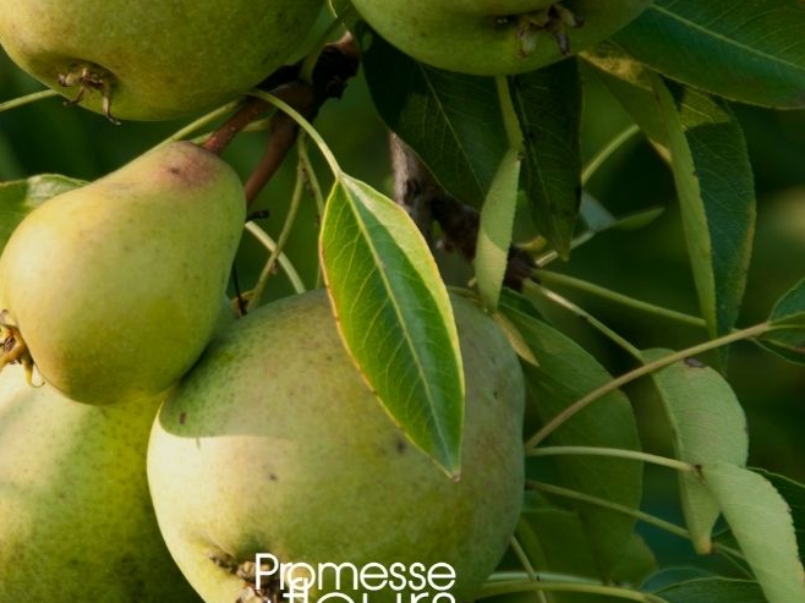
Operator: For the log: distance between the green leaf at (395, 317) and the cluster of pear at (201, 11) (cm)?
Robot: 7.3
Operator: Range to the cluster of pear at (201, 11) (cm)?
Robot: 56.0
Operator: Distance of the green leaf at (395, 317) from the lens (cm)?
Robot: 53.7
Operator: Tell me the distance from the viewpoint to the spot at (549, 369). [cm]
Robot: 61.2
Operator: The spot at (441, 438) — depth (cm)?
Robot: 51.9
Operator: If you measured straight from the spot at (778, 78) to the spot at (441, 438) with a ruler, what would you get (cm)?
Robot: 13.7
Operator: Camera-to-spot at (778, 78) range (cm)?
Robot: 61.3
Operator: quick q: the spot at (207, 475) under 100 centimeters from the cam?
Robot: yes
